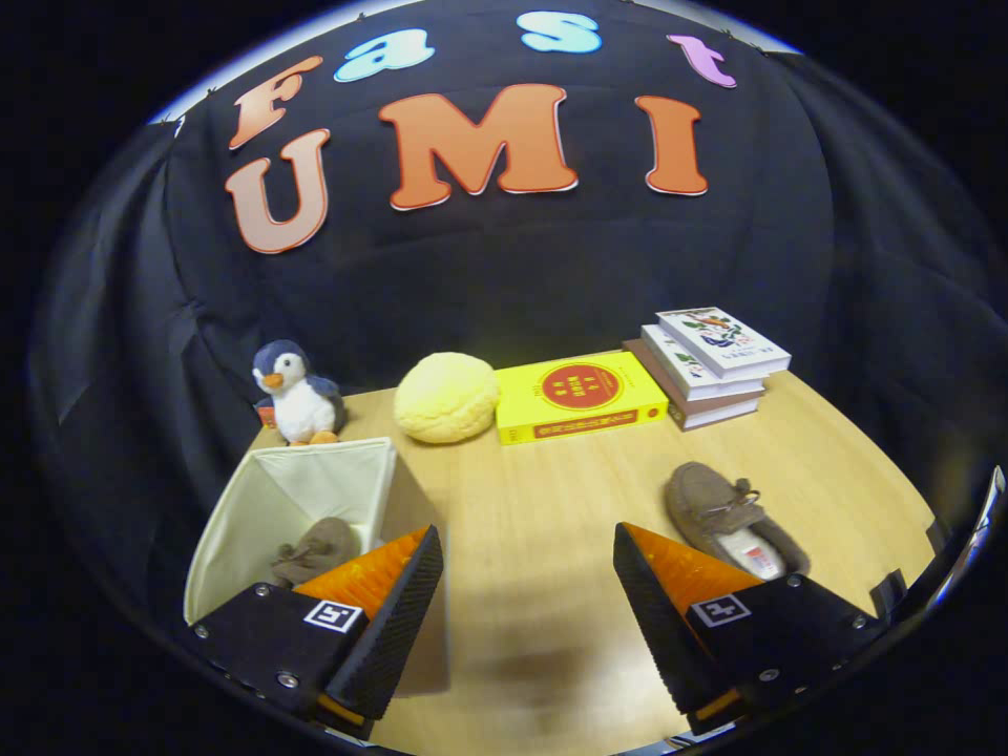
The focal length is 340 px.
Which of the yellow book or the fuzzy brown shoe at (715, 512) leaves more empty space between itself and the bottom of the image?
The yellow book.
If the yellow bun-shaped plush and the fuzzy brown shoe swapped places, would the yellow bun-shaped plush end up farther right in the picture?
Yes.
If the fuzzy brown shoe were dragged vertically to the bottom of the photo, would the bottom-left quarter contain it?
No.
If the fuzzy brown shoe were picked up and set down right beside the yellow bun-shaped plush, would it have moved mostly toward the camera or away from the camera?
Away from the camera.
